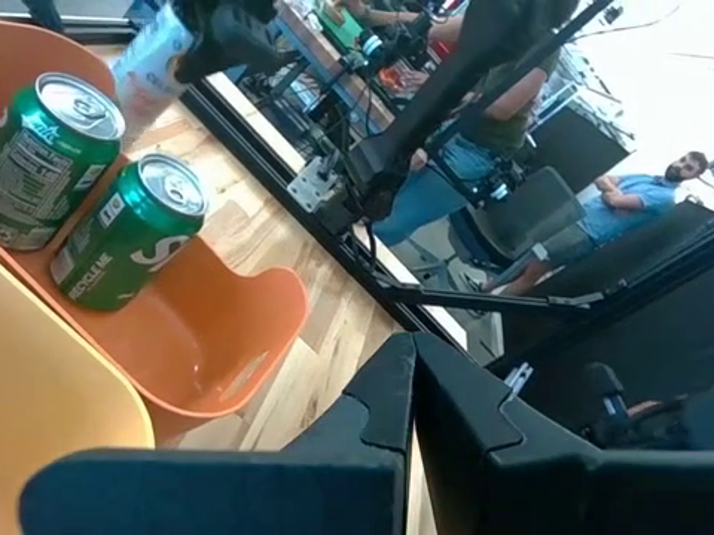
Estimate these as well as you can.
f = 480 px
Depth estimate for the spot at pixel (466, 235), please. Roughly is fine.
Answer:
3.05 meters
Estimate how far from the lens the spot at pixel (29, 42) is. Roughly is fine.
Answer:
0.33 meters
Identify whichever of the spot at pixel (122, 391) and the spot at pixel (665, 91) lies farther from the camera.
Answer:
the spot at pixel (665, 91)
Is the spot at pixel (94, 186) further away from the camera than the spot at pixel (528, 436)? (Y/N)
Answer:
Y
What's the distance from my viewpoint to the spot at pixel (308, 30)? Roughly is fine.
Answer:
1.57 meters
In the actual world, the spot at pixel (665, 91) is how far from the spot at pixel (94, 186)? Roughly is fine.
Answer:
4.81 meters
